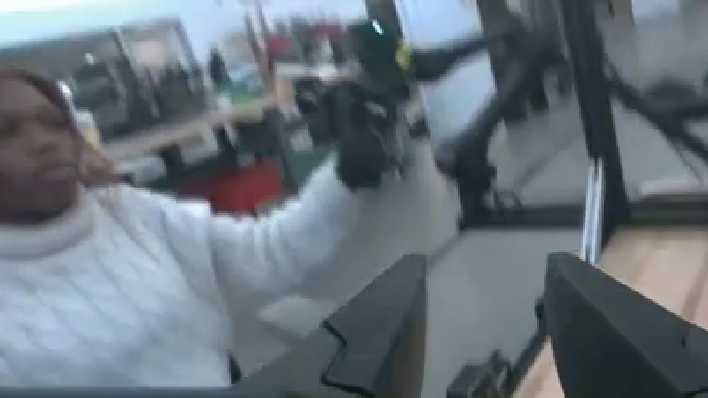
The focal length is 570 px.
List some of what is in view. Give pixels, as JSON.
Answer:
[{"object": "white sweater", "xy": [62, 294]}]

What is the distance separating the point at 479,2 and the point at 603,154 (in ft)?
11.68

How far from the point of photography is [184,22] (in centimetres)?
429.0

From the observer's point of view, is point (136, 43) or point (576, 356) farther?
point (136, 43)

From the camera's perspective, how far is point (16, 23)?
400.4 cm

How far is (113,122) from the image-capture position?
3758mm

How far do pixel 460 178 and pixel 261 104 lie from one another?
9.049 feet

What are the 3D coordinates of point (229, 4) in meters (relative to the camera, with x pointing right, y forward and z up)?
(-0.897, 4.318, 1.436)

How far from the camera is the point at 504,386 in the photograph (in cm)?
56.3

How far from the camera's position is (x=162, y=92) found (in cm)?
377.2

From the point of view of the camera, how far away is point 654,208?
803mm

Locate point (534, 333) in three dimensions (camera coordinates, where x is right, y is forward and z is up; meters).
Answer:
(0.208, 0.641, -0.155)

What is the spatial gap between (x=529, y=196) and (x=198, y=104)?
3.15 meters

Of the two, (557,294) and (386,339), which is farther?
(557,294)

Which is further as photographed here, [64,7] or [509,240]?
[64,7]

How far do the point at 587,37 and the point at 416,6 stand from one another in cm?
331.8

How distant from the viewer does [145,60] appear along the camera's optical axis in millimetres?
4254

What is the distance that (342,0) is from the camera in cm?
451.8
